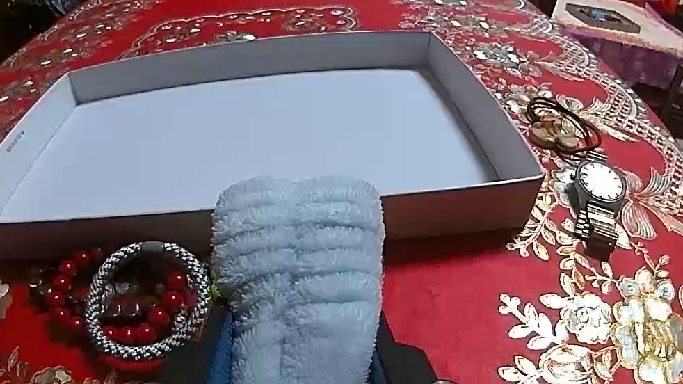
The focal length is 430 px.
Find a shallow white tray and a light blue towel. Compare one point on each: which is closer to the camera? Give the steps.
Shallow white tray: at (131, 149), depth ≈ 29.7 cm
Light blue towel: at (297, 249), depth ≈ 11.1 cm
Comparison: 11.1 < 29.7
Closer: light blue towel
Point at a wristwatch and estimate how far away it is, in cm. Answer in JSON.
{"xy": [598, 186], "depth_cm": 20.3}
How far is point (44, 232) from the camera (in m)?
0.198
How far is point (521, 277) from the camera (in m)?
0.181
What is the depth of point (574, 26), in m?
1.356
